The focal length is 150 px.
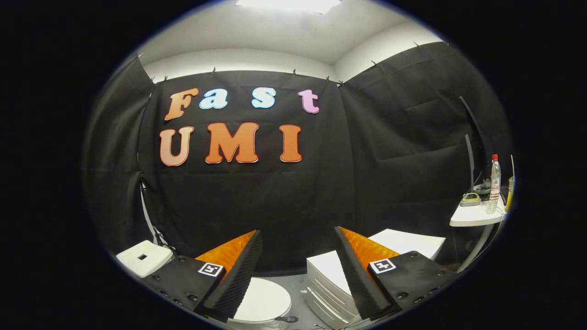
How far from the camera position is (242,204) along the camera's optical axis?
995 millimetres

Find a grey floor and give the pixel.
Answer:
(298, 294)

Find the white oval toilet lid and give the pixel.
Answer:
[263,300]

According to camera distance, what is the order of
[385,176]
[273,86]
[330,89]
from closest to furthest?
[385,176], [273,86], [330,89]

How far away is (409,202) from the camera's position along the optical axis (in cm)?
82.6

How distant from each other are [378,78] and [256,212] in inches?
66.99

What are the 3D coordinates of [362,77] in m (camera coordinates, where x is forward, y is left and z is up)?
(1.160, -0.668, 1.120)

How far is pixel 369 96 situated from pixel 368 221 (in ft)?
4.341

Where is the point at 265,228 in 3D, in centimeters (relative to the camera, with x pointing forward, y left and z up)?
(104.6, 24.4, -50.4)

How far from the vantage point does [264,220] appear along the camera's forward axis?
104.2 cm

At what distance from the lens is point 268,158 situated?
1.074 m

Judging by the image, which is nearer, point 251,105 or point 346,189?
point 251,105

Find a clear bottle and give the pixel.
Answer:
(494, 184)

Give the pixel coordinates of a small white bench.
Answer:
(475, 219)

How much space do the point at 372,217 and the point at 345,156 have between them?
66.3cm

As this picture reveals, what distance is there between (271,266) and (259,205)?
0.712 m

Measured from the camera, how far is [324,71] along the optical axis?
2048 mm

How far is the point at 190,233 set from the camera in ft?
2.864

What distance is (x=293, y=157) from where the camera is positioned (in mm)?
1139

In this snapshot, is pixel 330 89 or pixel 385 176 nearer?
pixel 385 176

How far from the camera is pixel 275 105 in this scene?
44.80 inches
